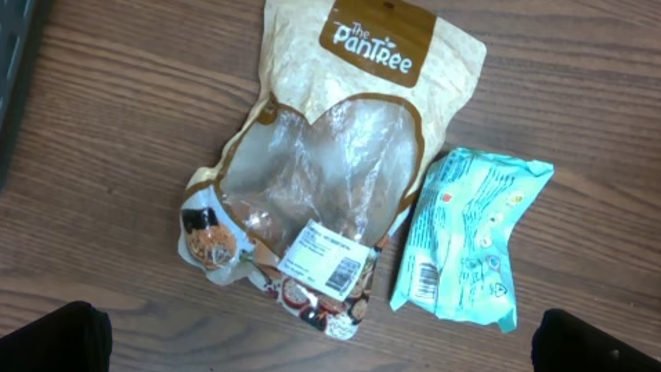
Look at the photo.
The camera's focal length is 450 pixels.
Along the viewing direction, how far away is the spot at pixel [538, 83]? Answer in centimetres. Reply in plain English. The distance from the camera to the spot at pixel [538, 83] is 32.8 centimetres.
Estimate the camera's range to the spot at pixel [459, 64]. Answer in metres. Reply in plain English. The distance from the camera to the spot at pixel [459, 64] is 0.306 metres.
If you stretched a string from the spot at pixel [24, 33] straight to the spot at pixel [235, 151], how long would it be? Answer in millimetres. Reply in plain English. From the spot at pixel [24, 33] to the spot at pixel [235, 151] it is 136 millimetres.
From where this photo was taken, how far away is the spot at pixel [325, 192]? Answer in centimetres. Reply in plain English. The distance from the camera to the spot at pixel [325, 192] is 28.1 centimetres.
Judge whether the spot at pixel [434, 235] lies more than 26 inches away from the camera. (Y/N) N
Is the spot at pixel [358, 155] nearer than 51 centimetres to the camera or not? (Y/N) Y
